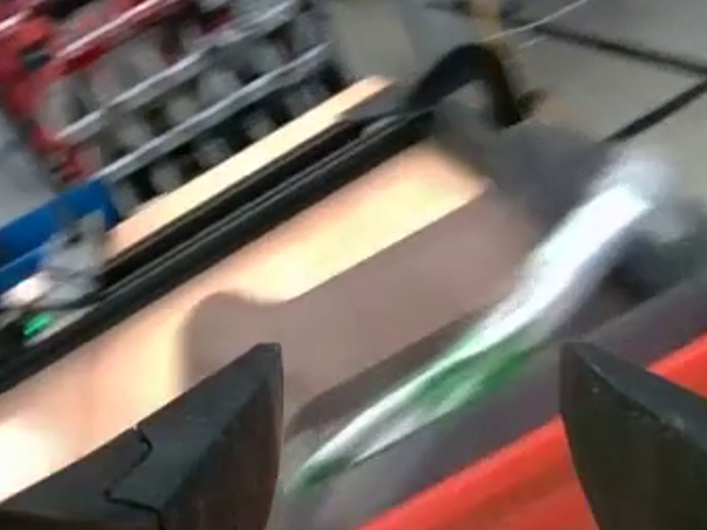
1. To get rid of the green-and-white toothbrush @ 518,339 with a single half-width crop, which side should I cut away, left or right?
Right
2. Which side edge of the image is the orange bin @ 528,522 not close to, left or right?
Left
